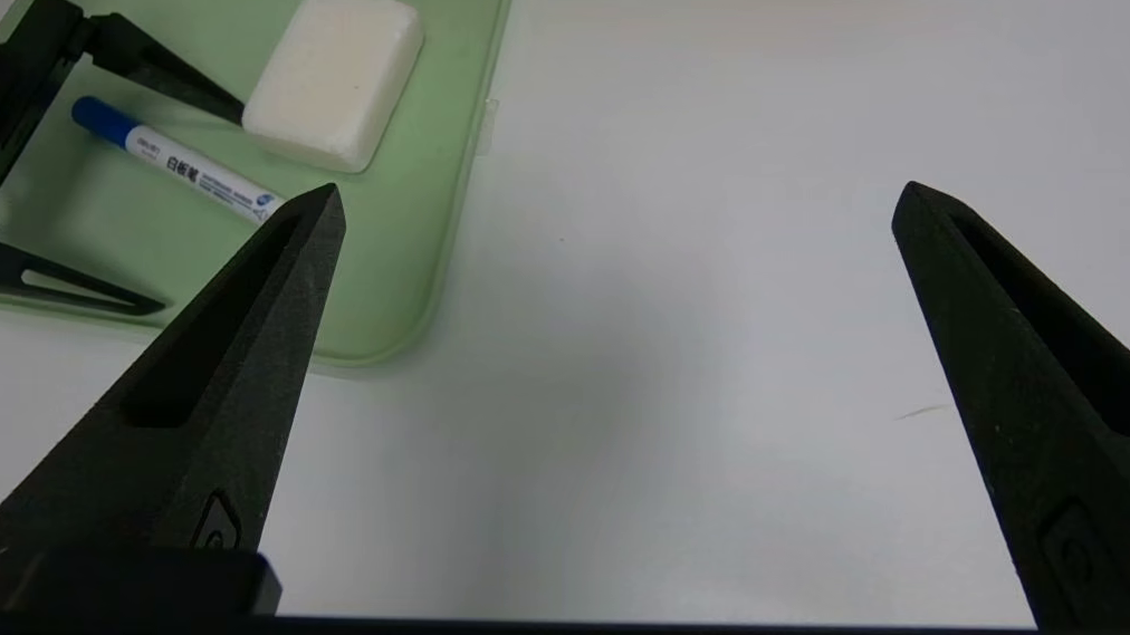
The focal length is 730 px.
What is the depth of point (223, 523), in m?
0.076
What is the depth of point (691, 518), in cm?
27.2
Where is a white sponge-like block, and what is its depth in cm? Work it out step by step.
Location: (322, 103)
Endpoints: (276, 49), (397, 103)
Span in the image = √((397 - 276)² + (103 - 49)²) = 133 px
Physical span ≈ 6.2 cm
Depth = focal length × physical span / span in the image = 730 × 6.2 / 133 = 34.0 cm
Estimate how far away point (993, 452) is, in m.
0.085
